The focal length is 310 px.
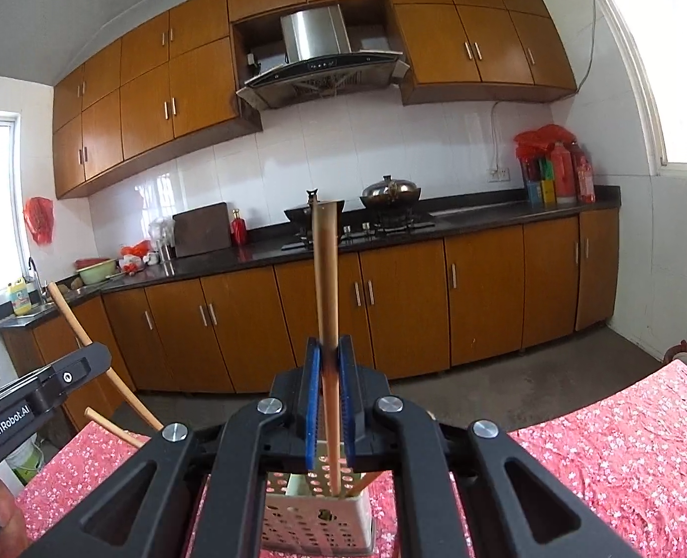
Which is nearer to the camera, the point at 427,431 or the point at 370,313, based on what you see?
the point at 427,431

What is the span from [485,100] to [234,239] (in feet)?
6.096

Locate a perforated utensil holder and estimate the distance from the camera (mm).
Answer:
(320, 522), 202 mm

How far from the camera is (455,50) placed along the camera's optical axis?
1212 millimetres

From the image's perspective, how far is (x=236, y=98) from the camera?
4.339 ft

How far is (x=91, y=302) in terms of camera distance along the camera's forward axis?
1343 millimetres

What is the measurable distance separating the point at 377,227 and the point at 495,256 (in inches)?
22.73

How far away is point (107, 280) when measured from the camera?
5.314 ft

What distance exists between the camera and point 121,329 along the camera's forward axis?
57.87 inches

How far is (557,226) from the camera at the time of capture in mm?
1235

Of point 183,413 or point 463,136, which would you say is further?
point 463,136

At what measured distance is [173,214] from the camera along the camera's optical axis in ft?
6.089

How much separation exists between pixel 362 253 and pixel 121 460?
1.142 m

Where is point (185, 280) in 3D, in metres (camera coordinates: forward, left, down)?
(1.363, 0.770, 0.014)

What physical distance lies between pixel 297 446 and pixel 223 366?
160.7 cm

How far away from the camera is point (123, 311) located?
1435 millimetres

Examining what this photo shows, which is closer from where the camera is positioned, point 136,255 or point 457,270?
point 457,270

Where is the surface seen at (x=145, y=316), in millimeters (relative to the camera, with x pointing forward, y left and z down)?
(1431, 1083, 218)
